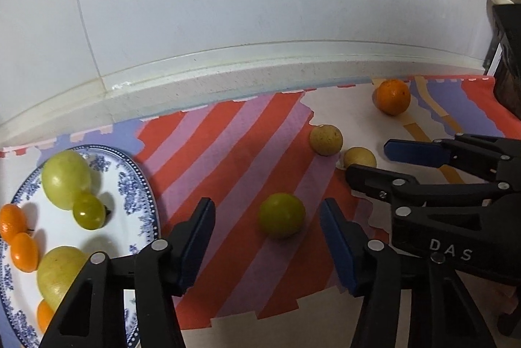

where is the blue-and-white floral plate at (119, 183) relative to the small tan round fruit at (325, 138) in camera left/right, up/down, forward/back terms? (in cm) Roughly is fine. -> 17 cm left, 4 cm down, 2 cm back
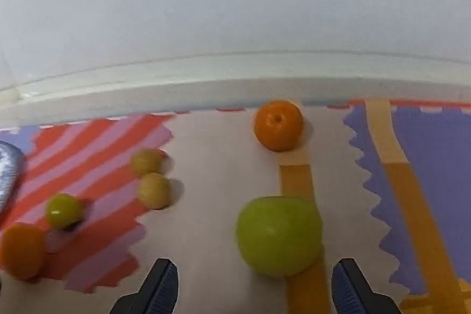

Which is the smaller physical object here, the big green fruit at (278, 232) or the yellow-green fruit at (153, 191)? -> the yellow-green fruit
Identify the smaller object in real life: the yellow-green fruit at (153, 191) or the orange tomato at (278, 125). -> the yellow-green fruit
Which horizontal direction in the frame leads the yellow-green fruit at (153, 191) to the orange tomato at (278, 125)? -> right
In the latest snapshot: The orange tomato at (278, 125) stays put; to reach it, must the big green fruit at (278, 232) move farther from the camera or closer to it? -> farther
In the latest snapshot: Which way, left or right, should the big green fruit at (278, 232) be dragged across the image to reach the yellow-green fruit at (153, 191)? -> left
